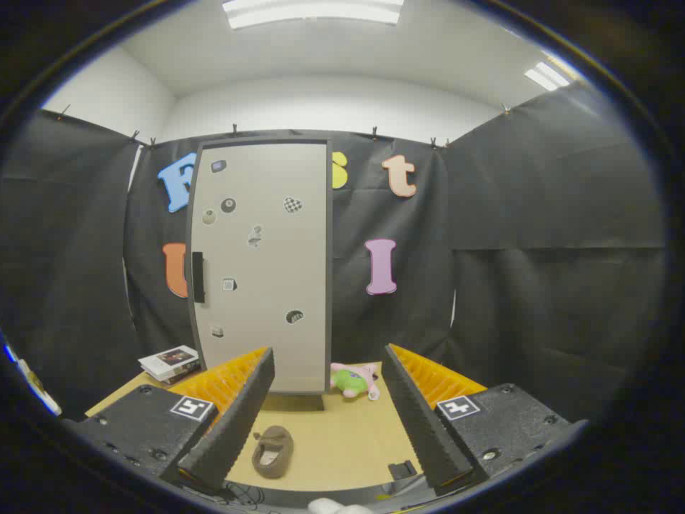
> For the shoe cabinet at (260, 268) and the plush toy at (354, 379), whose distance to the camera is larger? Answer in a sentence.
I think the plush toy.
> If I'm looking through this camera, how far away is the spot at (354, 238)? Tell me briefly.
Depth: 124.4 cm.
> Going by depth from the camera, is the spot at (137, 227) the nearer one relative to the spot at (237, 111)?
yes
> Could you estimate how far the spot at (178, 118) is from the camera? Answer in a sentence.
The spot at (178, 118) sits about 107.6 cm away.
